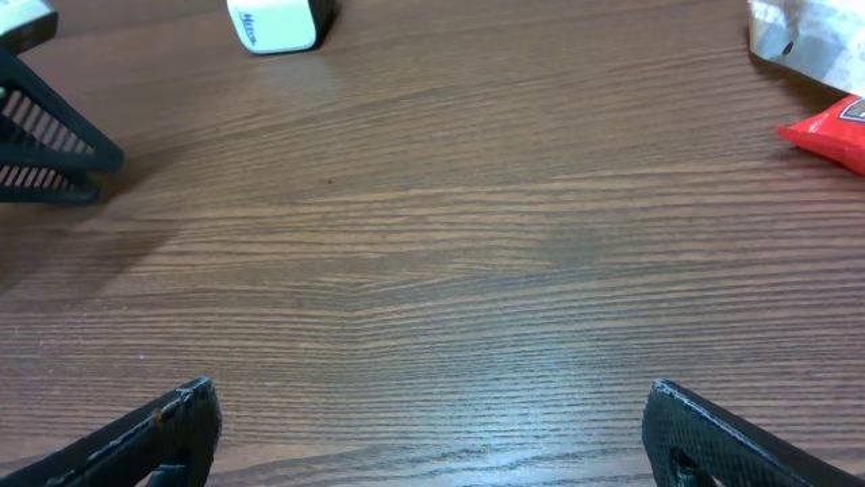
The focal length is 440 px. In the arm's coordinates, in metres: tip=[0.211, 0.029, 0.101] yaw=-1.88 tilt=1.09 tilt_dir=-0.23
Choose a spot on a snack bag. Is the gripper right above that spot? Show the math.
Snack bag: at (827, 134)
Spot straight below the gripper: (472, 486)
Offset right in the image ≈ 0.202 m
Offset up in the image ≈ 0.157 m
Image right, in the arm's axes = (cos(yaw), sin(yaw)) = (cos(-1.88), sin(-1.88)) = (-0.304, -0.953)
Image up, in the arm's axes = (-sin(yaw), cos(yaw)) = (0.953, -0.304)
Move = offset right · image right + offset up · image up = 0.202 · (-0.304, -0.953) + 0.157 · (0.953, -0.304) = (0.088, -0.240) m
Target = tip + move = (0.211, 0.029) + (0.088, -0.240) = (0.299, -0.211) m
Length of the move = √(0.088² + (-0.240)²) = 0.256 m
Lined up (within 0.02 m)? 0.256 ≥ 0.02, so no
